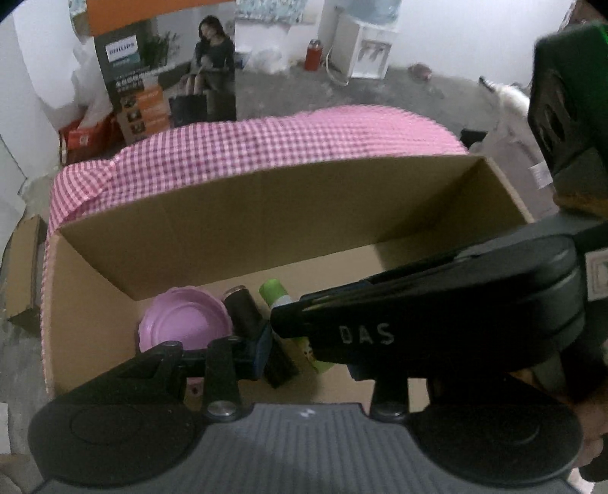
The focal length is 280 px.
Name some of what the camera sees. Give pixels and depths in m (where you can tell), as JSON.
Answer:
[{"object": "white water dispenser", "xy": [367, 49]}, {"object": "pink plate", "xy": [182, 323], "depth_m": 0.214}, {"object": "open cardboard box", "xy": [236, 228], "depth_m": 0.195}, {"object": "dark cylinder", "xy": [247, 315], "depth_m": 0.212}, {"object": "pink checked cloth", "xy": [266, 144], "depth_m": 0.307}, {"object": "green tube", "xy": [274, 292], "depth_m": 0.172}]

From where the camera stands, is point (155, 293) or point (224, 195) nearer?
point (224, 195)

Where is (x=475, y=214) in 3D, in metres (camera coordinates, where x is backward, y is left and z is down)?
(-0.220, -0.153, -0.038)

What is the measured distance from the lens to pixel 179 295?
0.22 meters

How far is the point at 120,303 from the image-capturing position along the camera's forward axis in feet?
0.65

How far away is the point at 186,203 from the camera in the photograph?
0.514 ft

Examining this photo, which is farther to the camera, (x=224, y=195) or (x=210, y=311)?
(x=210, y=311)

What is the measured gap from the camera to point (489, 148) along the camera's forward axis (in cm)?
58.4

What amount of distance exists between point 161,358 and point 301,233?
16.2 centimetres

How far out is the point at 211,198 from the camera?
0.16 meters

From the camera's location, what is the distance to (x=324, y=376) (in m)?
0.22

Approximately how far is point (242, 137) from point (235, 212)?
0.555ft

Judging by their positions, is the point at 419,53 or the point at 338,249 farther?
the point at 419,53

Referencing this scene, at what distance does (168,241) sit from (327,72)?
1.56 m

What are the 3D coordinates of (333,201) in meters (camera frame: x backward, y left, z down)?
(-0.205, -0.021, -0.041)

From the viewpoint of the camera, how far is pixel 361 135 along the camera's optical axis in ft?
1.14

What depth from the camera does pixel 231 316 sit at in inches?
8.43

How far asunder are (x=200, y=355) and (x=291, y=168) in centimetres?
11.8
